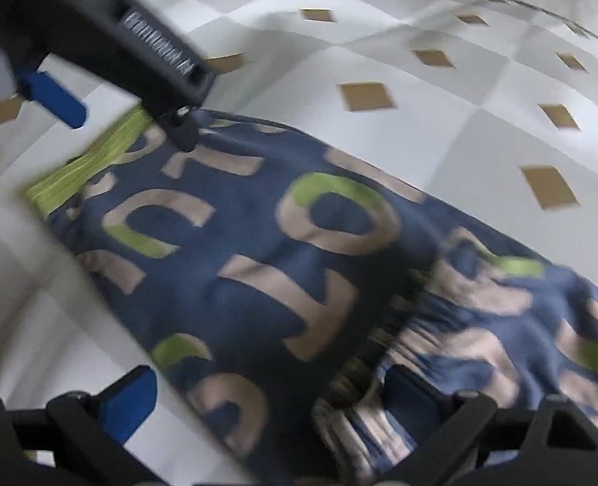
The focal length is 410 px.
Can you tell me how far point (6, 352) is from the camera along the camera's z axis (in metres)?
0.204

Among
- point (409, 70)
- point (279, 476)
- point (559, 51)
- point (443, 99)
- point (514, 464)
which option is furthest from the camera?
point (559, 51)

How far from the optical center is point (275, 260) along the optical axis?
0.235 meters

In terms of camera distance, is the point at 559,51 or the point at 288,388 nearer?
the point at 288,388

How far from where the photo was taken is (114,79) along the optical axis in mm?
147

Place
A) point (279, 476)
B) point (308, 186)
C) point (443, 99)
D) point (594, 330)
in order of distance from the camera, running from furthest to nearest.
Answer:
point (443, 99)
point (308, 186)
point (594, 330)
point (279, 476)

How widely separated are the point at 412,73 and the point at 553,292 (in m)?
0.312

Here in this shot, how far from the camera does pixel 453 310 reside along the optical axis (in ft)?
0.604

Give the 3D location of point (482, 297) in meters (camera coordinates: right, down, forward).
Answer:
(0.092, 0.025, 0.188)

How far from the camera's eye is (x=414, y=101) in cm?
33.7

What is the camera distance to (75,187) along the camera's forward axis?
0.286 metres

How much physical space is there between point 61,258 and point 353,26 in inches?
18.06

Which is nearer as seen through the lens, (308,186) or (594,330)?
(594,330)

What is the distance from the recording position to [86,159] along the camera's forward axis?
30.7 cm

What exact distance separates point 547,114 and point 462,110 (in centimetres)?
15.4

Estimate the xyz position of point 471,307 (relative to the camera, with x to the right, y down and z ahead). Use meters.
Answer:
(0.085, 0.030, 0.185)

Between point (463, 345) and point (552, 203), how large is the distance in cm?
17.0

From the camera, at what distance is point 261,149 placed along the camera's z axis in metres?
0.282

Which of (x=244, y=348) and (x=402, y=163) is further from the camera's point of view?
(x=402, y=163)

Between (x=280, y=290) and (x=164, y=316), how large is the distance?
0.213 feet

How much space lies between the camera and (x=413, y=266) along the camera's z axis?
0.232m

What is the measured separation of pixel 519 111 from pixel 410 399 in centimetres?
40.4

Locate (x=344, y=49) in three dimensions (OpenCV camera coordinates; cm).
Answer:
(5.3, -21.6, 41.7)
